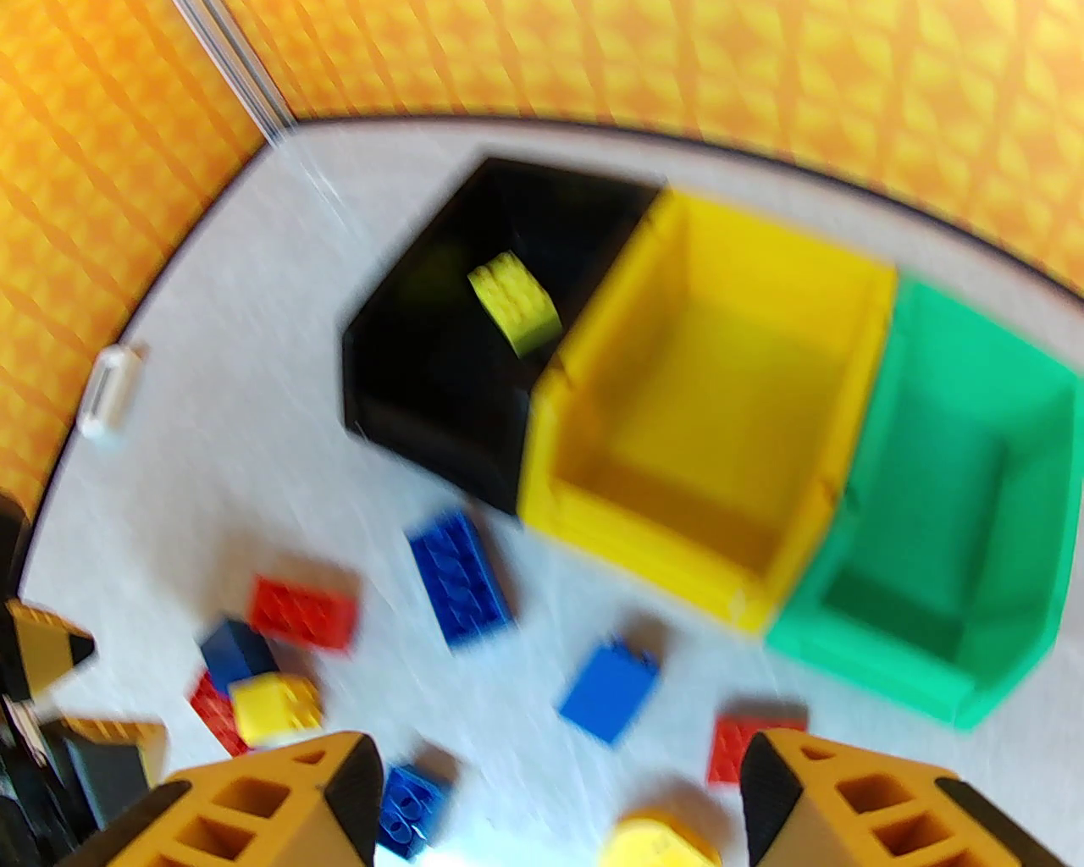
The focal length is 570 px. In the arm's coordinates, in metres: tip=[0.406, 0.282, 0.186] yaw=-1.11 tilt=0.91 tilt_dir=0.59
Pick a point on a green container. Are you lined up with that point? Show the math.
Green container: pixel (931, 597)
Going straight down, the gripper lands at: (611, 719)
Gap right in the image ≈ 0.166 m
Gap up in the image ≈ 0.038 m
Image right, in the arm's axes = (cos(yaw), sin(yaw)) = (cos(-1.11), sin(-1.11)) = (0.445, -0.896)
Image up, in the arm's axes = (-sin(yaw), cos(yaw)) = (0.896, 0.445)
Move = gap right × image right + gap up × image up = 0.166 × (0.445, -0.896) + 0.038 × (0.896, 0.445) = (0.108, -0.132) m
Target = tip + move = (0.406, 0.282) + (0.108, -0.132) = (0.514, 0.150) m
Distance to move = √(0.108² + (-0.132)²) = 0.171 m
Lined up (within 0.02 m)? 0.171 ≥ 0.02, so no
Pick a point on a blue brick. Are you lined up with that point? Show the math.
Blue brick: pixel (457, 573)
Going straight down, the gripper lands at: (611, 719)
Gap right in the image ≈ -0.072 m
Gap up in the image ≈ 0.070 m
Image right, in the arm's axes = (cos(yaw), sin(yaw)) = (cos(-1.11), sin(-1.11)) = (0.445, -0.896)
Image up, in the arm's axes = (-sin(yaw), cos(yaw)) = (0.896, 0.445)
Move = gap right × image right + gap up × image up = -0.072 × (0.445, -0.896) + 0.070 × (0.896, 0.445) = (0.031, 0.096) m
Target = tip + move = (0.406, 0.282) + (0.031, 0.096) = (0.437, 0.378) m
Distance to move = √(0.031² + 0.096²) = 0.101 m
Lined up (within 0.02 m)? 0.101 ≥ 0.02, so no
